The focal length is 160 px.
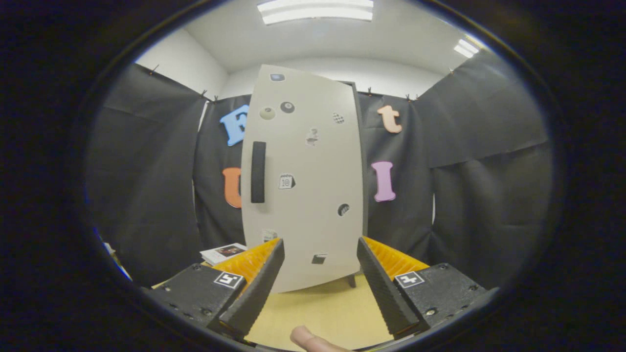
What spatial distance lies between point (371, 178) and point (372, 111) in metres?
0.596

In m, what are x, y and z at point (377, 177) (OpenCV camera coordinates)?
(0.405, -0.001, 1.009)

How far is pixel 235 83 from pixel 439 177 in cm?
242.1

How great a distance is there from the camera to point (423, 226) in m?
0.941

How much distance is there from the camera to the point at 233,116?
3.351 feet

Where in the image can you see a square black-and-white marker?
[228, 279]

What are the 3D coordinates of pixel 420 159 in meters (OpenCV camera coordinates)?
(0.778, -0.163, 1.002)

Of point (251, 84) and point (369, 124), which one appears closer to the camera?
point (369, 124)

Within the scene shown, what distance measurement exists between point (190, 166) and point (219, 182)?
0.923ft

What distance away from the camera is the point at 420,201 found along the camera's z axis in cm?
96.9

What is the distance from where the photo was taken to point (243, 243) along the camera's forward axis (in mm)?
874

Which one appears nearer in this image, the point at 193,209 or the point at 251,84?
the point at 193,209

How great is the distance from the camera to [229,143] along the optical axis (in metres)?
0.986

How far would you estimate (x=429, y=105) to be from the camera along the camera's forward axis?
84.3 centimetres

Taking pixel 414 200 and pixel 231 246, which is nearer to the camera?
pixel 231 246

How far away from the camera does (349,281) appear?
52.8 cm

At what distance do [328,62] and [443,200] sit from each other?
2063 mm

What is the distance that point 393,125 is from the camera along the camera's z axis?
1.036 m
